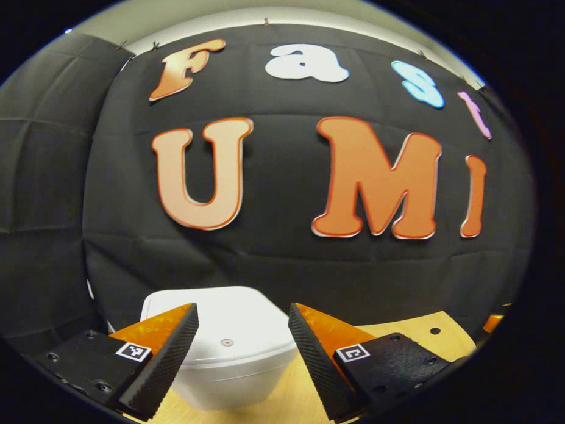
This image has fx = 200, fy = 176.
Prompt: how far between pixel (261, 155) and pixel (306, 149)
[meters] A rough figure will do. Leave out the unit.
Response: 0.11

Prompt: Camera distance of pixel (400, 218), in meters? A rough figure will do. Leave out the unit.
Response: 0.45

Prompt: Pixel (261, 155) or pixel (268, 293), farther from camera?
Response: pixel (268, 293)

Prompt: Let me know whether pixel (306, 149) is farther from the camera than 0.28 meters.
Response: Yes

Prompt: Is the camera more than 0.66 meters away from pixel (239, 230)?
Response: No

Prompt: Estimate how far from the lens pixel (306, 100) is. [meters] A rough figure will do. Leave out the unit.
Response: 0.44

